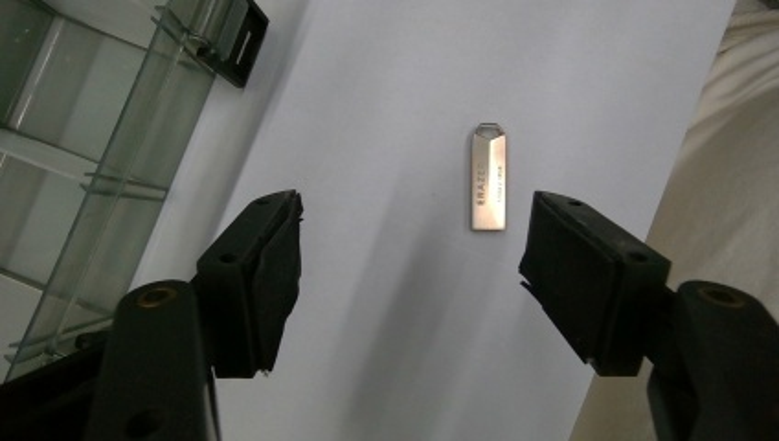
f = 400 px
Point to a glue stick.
I can't spot any glue stick.
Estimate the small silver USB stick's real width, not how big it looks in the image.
about 0.5 in
